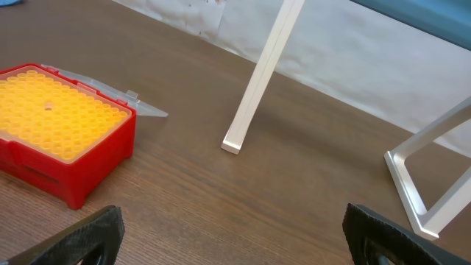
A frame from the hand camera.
How far must I translate sideways so my jaws align with the red box at (69, 180)? Give it in m. Positive means right.
-0.129
what is distance of the red box at (69, 180) to the camera
Give it in m.
0.186
